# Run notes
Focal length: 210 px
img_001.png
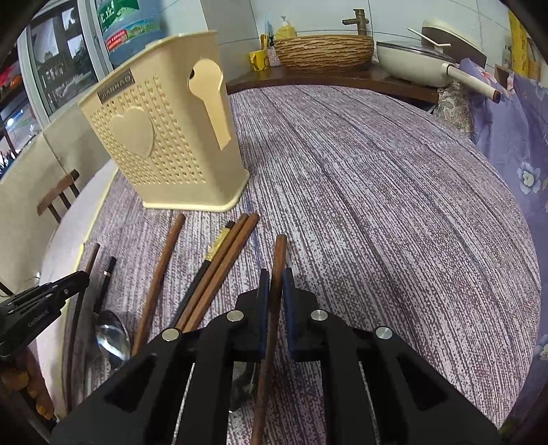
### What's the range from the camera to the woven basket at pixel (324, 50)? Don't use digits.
Four hundred seventy-seven millimetres

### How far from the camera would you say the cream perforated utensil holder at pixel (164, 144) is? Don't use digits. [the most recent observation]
One hundred forty-three millimetres

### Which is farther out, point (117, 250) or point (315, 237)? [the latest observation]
Point (117, 250)

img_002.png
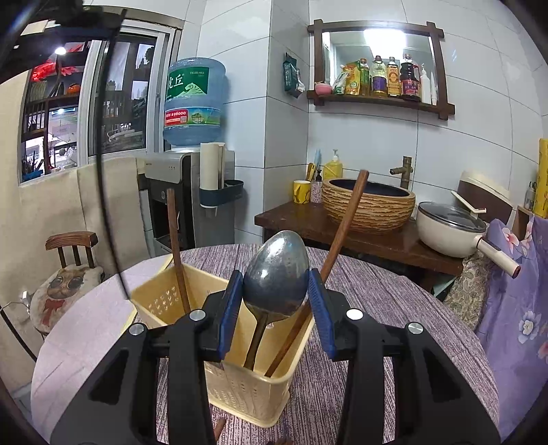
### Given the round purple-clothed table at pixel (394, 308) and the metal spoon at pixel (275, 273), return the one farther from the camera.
The round purple-clothed table

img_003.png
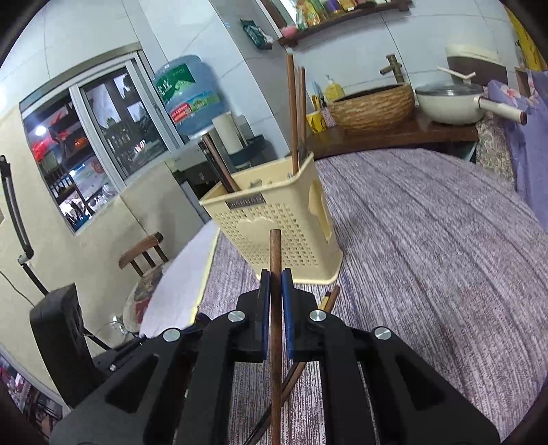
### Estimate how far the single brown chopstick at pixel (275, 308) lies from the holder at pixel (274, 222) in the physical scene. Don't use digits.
One hundred seventeen millimetres

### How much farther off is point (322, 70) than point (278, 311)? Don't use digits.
Seven hundred ninety-six millimetres

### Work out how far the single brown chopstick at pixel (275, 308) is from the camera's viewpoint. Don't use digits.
One hundred seventeen millimetres

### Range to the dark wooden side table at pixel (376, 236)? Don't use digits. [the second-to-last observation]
Six hundred fifty-three millimetres

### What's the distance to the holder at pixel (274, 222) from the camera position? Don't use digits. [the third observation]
Two hundred twenty-three millimetres

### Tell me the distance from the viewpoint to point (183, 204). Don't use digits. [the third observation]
One thousand forty-four millimetres

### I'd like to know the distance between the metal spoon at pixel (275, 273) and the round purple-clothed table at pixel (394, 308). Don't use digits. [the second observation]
Three hundred forty-two millimetres

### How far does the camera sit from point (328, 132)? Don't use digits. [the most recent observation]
Nine hundred eighteen millimetres

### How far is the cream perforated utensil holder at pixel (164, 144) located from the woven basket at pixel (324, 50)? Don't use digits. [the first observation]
Six hundred twenty-two millimetres

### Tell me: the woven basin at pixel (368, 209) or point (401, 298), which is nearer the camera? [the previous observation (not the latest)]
Point (401, 298)

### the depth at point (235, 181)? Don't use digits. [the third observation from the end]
One hundred ninety-five millimetres

